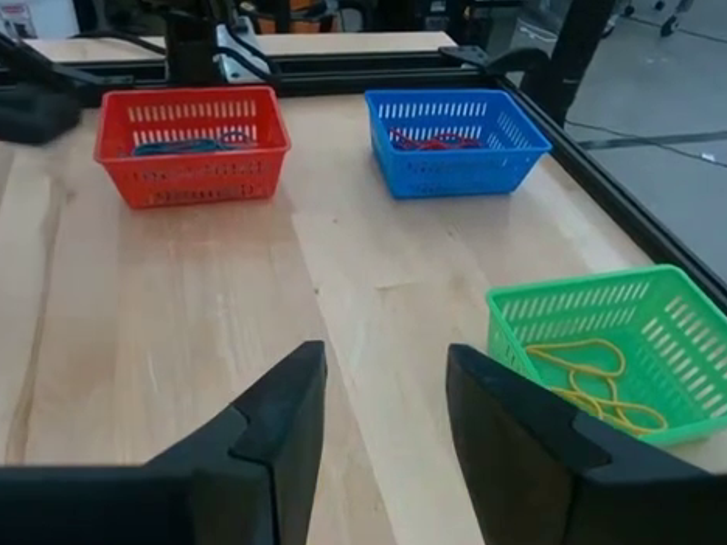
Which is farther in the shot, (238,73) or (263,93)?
(238,73)

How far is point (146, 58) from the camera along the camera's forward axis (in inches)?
24.20

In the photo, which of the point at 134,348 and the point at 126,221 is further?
the point at 126,221

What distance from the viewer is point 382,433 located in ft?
1.000

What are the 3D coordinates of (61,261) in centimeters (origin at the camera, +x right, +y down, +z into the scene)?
(-22.9, -0.8, 36.9)

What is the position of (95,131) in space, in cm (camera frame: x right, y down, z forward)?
(-27.1, -14.3, 49.5)

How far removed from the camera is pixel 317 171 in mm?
489

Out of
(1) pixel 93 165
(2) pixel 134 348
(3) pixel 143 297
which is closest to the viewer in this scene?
(2) pixel 134 348

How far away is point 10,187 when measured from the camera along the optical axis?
1.381 feet

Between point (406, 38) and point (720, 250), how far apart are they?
5.595 ft

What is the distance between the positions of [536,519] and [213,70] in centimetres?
56.3

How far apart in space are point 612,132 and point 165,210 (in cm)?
255.0

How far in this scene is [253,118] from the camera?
48.5 centimetres

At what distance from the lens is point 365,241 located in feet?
1.397

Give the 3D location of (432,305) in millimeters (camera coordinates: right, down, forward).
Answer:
(52, 25, 384)

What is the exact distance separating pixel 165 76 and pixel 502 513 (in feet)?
1.933

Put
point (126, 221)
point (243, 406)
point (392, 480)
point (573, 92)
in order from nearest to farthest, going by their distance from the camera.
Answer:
point (243, 406) → point (392, 480) → point (126, 221) → point (573, 92)

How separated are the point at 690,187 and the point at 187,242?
2.387 meters

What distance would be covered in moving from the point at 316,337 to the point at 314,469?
26.3 cm

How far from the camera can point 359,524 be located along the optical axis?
266mm

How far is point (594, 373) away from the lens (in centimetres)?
35.4

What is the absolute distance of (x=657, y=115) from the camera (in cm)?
267.7
